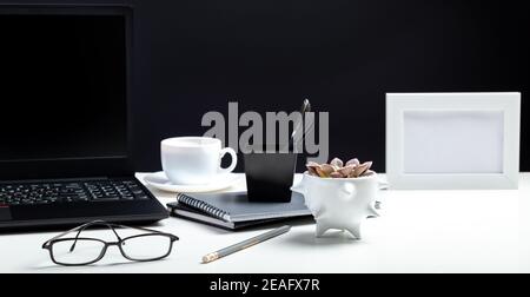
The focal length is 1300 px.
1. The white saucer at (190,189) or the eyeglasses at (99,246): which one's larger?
eyeglasses
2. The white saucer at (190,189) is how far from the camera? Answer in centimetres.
175
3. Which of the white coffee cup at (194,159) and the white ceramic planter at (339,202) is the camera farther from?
white coffee cup
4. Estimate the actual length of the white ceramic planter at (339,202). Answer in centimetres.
10
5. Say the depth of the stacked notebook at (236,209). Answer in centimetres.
157
